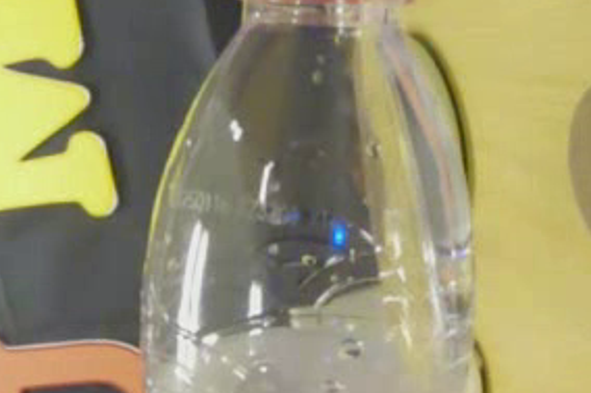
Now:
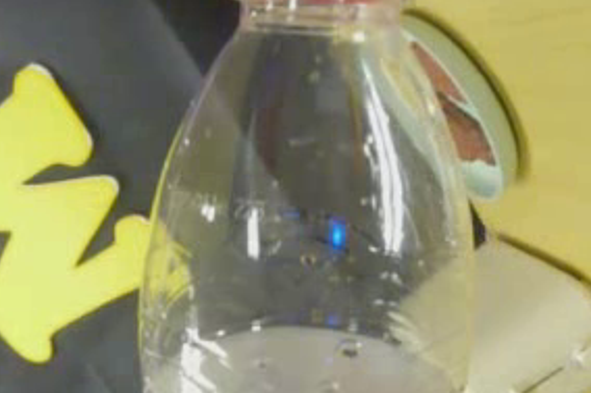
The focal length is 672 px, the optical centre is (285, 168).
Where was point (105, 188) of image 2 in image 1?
[77, 97]
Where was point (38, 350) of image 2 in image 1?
out of view
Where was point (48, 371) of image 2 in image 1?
out of view
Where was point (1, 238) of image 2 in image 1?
out of view
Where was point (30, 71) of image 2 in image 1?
out of view
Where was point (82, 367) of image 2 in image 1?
out of view
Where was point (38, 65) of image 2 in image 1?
out of view
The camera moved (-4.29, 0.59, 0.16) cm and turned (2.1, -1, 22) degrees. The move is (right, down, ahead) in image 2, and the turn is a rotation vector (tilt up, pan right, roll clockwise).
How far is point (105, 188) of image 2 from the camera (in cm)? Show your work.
Match in image 1: (77, 97)
Lens distortion: too large to triangulate
Estimated depth ~ 81.6 cm
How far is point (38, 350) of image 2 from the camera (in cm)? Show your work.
Match in image 1: out of view, so can't triangulate
Estimated depth ~ 81.1 cm
